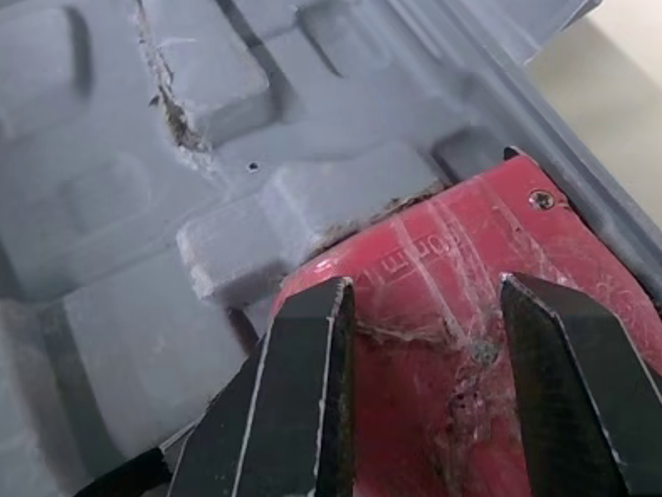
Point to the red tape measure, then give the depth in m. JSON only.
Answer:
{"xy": [565, 261], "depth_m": 0.107}

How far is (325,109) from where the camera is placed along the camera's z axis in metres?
0.14

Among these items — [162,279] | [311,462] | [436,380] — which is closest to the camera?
[311,462]

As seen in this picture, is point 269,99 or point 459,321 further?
point 269,99

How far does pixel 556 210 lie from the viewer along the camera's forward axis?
0.11 m

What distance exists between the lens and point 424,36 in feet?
0.47

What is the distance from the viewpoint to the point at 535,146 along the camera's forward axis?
0.13 metres

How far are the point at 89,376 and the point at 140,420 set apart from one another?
0.47 inches

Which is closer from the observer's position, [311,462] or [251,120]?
[311,462]

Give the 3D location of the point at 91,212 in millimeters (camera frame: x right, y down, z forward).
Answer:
(-46, -7, 129)

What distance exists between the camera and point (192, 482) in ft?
0.20

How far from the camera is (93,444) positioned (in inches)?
4.14

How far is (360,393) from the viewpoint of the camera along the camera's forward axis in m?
0.10

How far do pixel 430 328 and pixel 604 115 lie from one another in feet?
0.25

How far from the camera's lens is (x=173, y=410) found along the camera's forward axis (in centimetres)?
10.9

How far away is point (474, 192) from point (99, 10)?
3.86 inches

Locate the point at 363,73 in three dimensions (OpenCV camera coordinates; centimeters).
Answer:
(0.7, -3.7, 14.0)

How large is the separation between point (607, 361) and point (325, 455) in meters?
0.03
